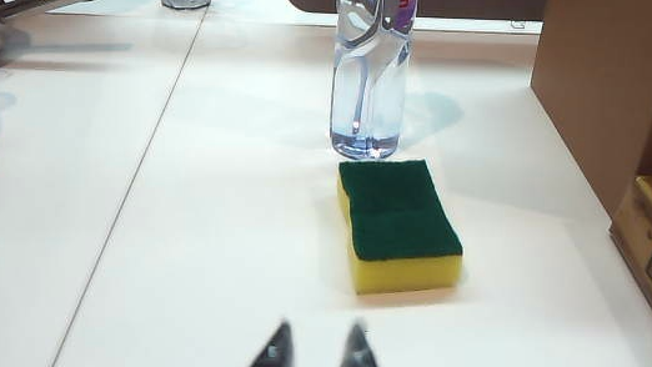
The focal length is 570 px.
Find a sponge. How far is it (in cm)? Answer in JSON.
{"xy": [405, 247], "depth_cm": 35.9}
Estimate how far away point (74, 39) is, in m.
0.644
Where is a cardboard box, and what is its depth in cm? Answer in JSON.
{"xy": [648, 76], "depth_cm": 39.0}
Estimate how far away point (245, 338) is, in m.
0.328
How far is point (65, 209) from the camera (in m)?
0.408
